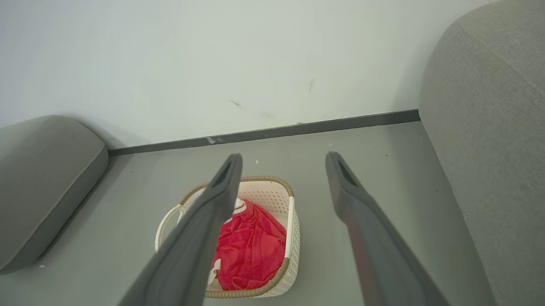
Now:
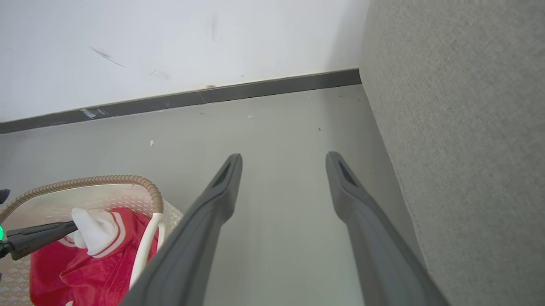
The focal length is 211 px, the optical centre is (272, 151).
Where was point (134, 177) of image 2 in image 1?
[272, 177]
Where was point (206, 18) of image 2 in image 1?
[307, 81]
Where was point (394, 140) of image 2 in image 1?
[445, 158]
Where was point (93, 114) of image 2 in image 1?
[213, 141]
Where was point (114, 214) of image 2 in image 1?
[248, 203]
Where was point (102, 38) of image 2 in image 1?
[237, 93]
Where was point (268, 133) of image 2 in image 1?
[345, 157]
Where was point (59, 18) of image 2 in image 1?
[215, 82]
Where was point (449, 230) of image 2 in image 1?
[479, 204]
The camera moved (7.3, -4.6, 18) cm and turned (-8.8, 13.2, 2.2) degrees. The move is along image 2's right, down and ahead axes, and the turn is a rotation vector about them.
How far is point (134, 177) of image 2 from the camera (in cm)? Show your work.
In image 1: (272, 177)
Lens distortion: small
Corrected for the turn = (272, 177) rotated by (8.8, -13.2, -2.2) degrees = (223, 146)
Disparity in x = 223 - 134 = 89 px
Pixels from centre = 223 - 272 = -49 px
Depth = (focal length × move right - pixels from centre × move ahead) / disparity = (211 × 7.3 - (-49) × 18) / 89 = (1540.3 - (-882)) / 89 = 2422.3 / 89 = 27.2 cm
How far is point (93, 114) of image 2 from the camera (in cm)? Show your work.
In image 1: (213, 141)
Lens distortion: too large to triangulate
Depth ≈ 57.6 cm
